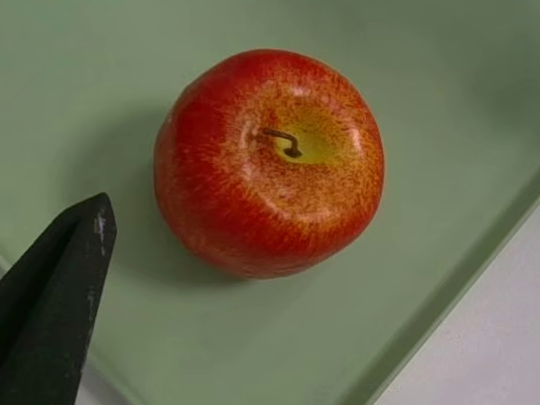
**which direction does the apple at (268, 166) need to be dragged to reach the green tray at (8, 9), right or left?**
left

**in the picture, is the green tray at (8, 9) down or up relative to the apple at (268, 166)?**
up

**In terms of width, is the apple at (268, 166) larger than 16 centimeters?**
nope

